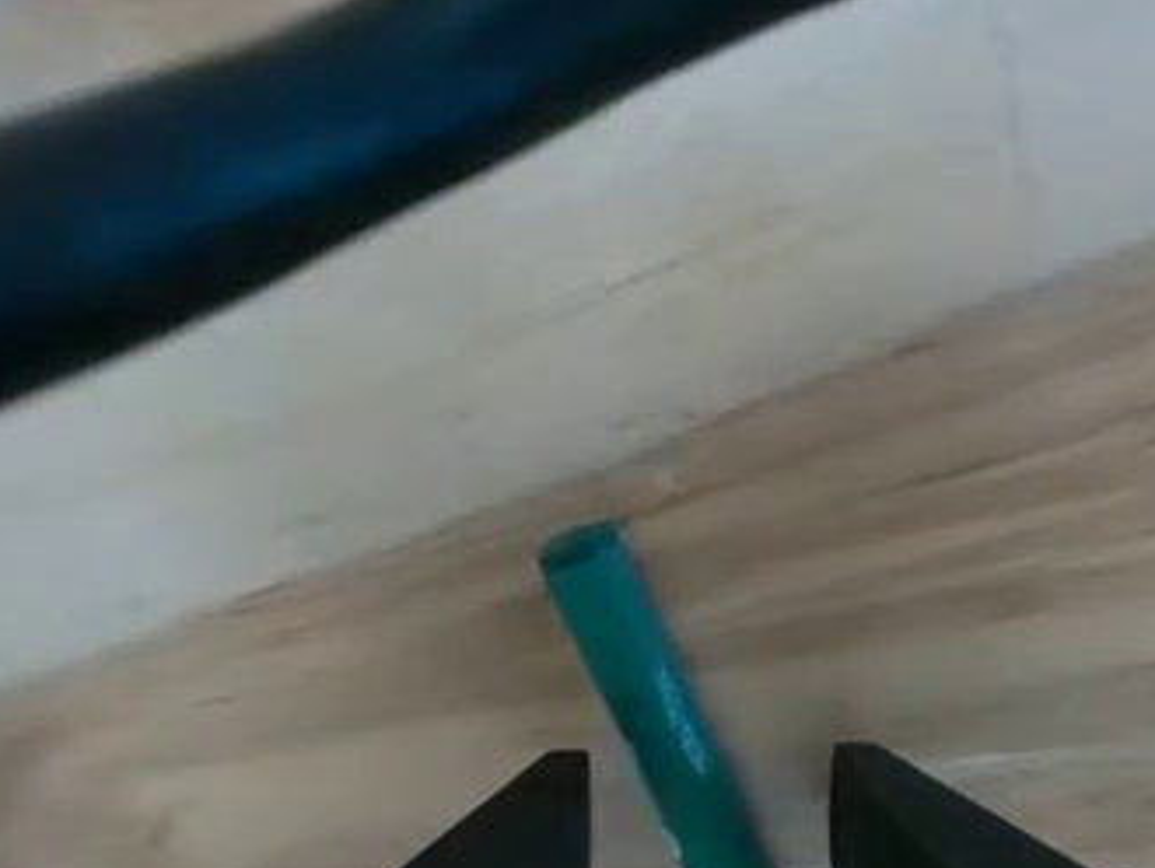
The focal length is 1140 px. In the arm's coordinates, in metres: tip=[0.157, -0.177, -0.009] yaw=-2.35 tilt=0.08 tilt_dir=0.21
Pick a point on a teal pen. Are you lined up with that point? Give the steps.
Teal pen: at (691, 824)
Going straight down, the gripper lands at: (716, 775)
Offset right in the image ~ -0.002 m
Offset up in the image ~ -0.005 m
Image right, in the arm's axes = (cos(yaw), sin(yaw)) = (cos(-2.35), sin(-2.35)) = (-0.703, -0.711)
Image up, in the arm's axes = (-sin(yaw), cos(yaw)) = (0.711, -0.703)
Move = offset right * image right + offset up * image up = -0.002 * (-0.703, -0.711) + (-0.005) * (0.711, -0.703) = (-0.002, 0.005) m
New position = tip + move = (0.157, -0.177) + (-0.002, 0.005) = (0.155, -0.172) m
Distance to move = sqrt((-0.002)**2 + 0.005**2) = 0.005 m
Lined up (within 0.02 m)? 0.005 < 0.02, so yes
